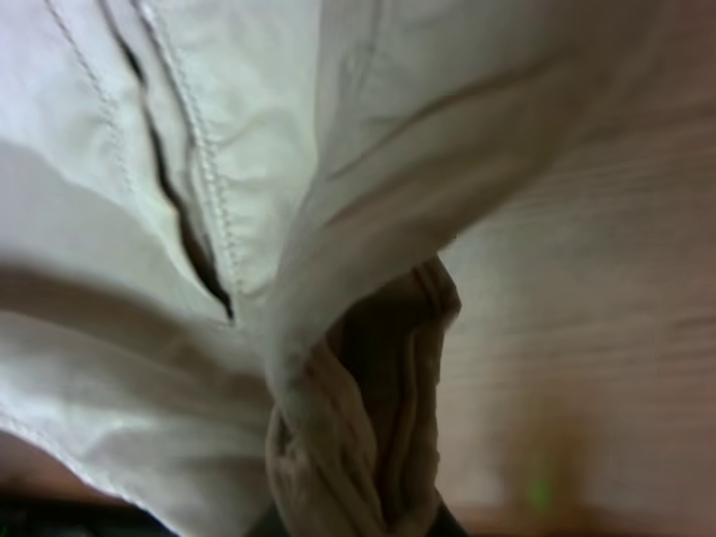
(1) How far from point (x=57, y=300) is point (x=512, y=212) (meters)?
Solution: around 0.264 metres
(2) Measure point (x=112, y=41) to point (x=185, y=72), straight line. Report lengths in meters.
Solution: around 0.032 metres
(3) What's the as-the-crow-flies distance from point (x=575, y=284) to point (x=561, y=312) (meters)?
Solution: around 0.017 metres
(4) Let me know the depth of point (x=512, y=212). Report lengths in meters.
Solution: around 0.197 metres
(5) whats closer to the camera point (x=476, y=288) or point (x=57, y=300)
Solution: point (x=476, y=288)
(6) Would you say point (x=561, y=312) or point (x=185, y=72) is farther from the camera?
Solution: point (x=561, y=312)
